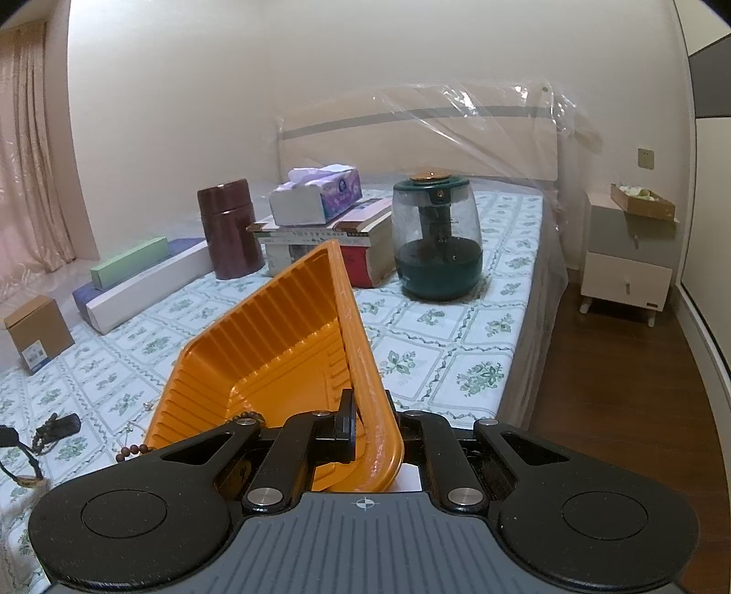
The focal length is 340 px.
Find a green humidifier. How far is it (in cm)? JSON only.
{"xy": [437, 238], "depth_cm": 41.9}
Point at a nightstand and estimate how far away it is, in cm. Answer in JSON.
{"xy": [628, 261], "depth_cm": 102.5}
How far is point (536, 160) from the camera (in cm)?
123.8
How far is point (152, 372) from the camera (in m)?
0.38
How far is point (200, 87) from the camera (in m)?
1.32
